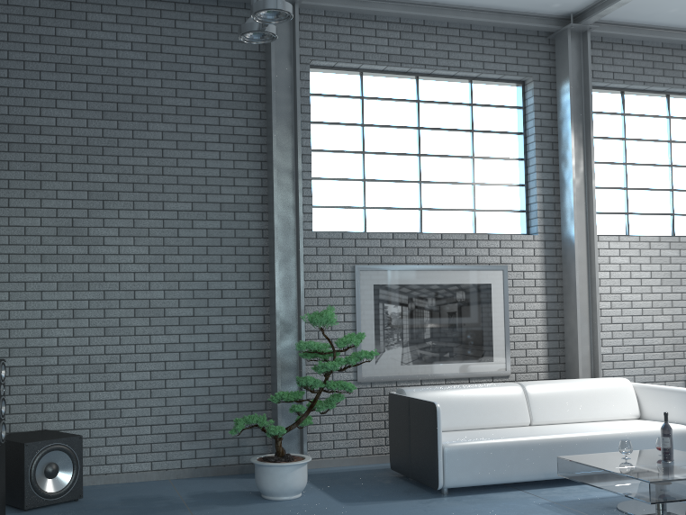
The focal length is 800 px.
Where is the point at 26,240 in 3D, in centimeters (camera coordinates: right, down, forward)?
(-244, -13, 606)

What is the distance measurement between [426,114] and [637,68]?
7.43 ft

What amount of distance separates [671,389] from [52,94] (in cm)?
544

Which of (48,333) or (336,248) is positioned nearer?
(48,333)

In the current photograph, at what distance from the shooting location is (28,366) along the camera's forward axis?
19.6 ft

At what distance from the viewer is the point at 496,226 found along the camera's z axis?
7656 millimetres

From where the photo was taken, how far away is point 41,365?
6.02 metres

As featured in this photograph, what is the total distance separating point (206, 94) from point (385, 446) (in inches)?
132

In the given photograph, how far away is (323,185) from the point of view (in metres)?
7.11

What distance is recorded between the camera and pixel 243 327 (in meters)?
6.57

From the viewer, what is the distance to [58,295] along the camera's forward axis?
6.11m

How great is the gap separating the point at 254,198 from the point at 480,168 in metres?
2.27

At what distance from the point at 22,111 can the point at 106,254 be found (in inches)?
50.3

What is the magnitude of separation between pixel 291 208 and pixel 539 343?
8.89 ft

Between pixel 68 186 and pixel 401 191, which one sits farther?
pixel 401 191

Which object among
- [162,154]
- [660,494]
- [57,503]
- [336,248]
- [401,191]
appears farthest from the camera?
[401,191]

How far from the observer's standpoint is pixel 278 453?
18.5 ft

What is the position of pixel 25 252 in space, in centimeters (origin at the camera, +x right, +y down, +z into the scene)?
(-245, -4, 605)

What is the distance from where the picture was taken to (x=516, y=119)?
25.7 feet

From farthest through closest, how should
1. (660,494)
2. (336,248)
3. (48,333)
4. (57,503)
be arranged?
(336,248) > (48,333) > (57,503) > (660,494)

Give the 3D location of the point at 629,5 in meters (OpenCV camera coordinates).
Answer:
(2.55, -2.24, 7.36)

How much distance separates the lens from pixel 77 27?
6.32 meters

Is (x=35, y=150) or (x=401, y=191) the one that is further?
(x=401, y=191)
